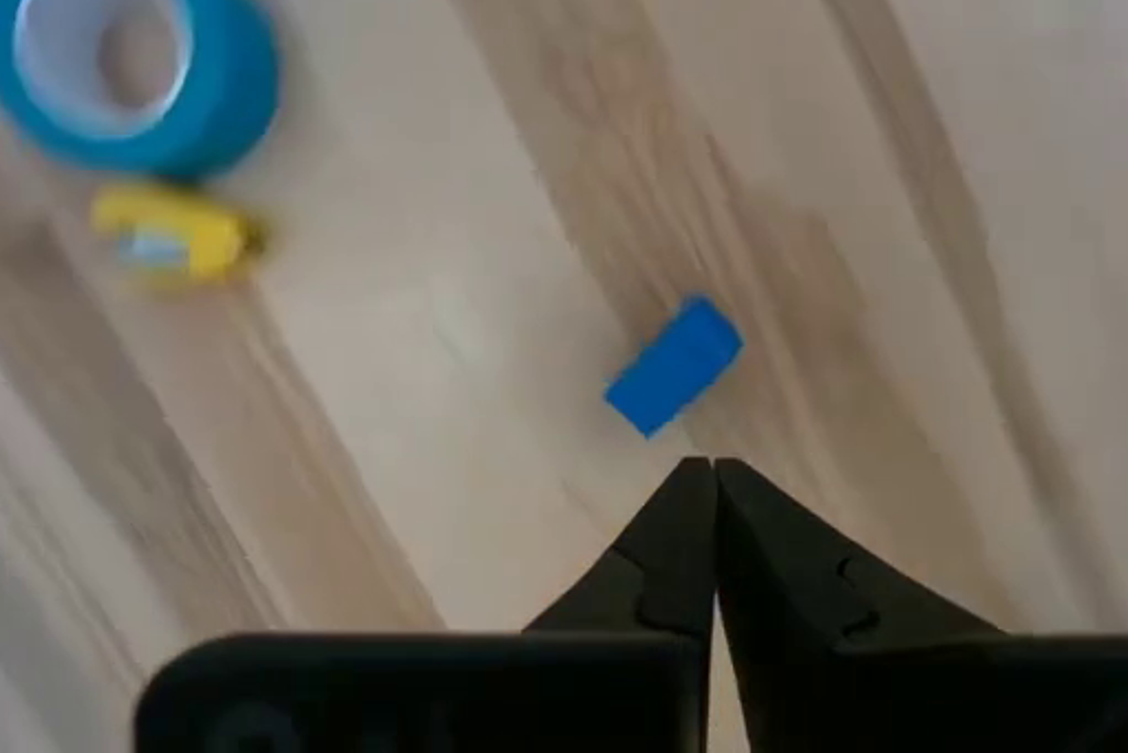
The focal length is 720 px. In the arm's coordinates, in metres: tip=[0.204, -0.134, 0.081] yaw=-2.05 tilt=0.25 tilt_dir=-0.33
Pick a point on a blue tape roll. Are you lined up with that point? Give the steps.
Blue tape roll: at (54, 1)
Spot straight below the gripper: (700, 403)
Gap right in the image ~ -0.158 m
Gap up in the image ~ 0.100 m
Image right, in the arm's axes = (cos(yaw), sin(yaw)) = (cos(-2.05), sin(-2.05)) = (-0.461, -0.887)
Image up, in the arm's axes = (-sin(yaw), cos(yaw)) = (0.887, -0.461)
Move = gap right * image right + gap up * image up = -0.158 * (-0.461, -0.887) + 0.100 * (0.887, -0.461) = (0.162, 0.094) m
Target = tip + move = (0.204, -0.134) + (0.162, 0.094) = (0.366, -0.040) m
Distance to move = sqrt(0.162**2 + 0.094**2) = 0.187 m
Lined up (within 0.02 m)? 0.187 >= 0.02, so no
